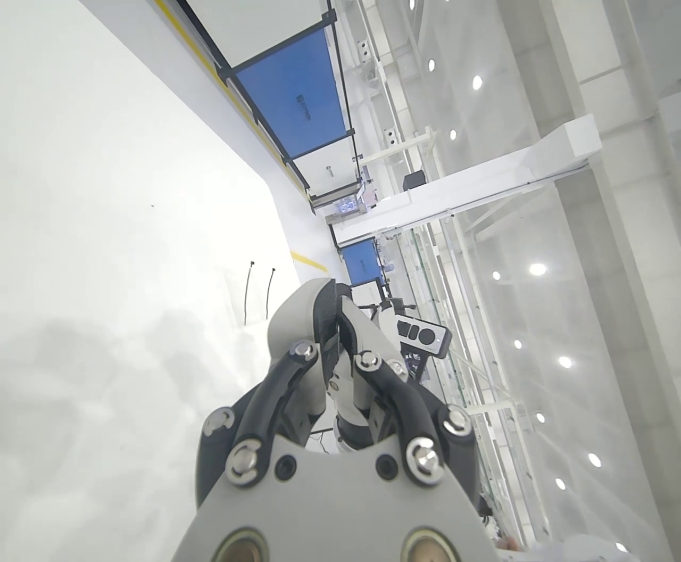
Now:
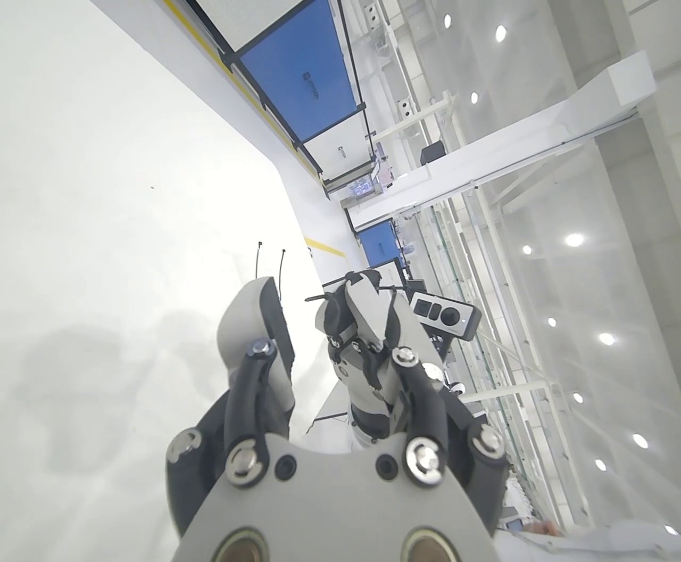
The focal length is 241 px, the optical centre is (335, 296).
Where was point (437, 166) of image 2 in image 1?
[418, 193]
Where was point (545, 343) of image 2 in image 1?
[511, 363]
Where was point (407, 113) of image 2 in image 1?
[392, 141]
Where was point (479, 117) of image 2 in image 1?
[457, 152]
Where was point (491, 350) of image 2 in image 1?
[462, 370]
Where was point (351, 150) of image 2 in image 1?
[339, 170]
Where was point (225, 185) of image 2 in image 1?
[220, 202]
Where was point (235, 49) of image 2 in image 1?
[232, 65]
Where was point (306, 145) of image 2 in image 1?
[295, 161]
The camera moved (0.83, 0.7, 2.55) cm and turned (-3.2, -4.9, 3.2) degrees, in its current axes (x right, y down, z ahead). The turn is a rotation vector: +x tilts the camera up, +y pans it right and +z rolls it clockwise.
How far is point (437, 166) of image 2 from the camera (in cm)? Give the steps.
In image 1: (418, 193)
Lens distortion: small
Corrected for the turn = (418, 193) rotated by (3.2, 4.9, -3.2) degrees = (438, 167)
Shift in x = 438 - 437 = 1 px, too small to triangulate
Estimated depth ≈ 304.4 cm
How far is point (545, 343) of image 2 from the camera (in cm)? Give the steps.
In image 1: (511, 363)
Lens distortion: small
Corrected for the turn = (511, 363) rotated by (3.2, 4.9, -3.2) degrees = (545, 342)
Shift in y = 342 - 343 = -1 px, too small to triangulate
Estimated depth ≈ 386.1 cm
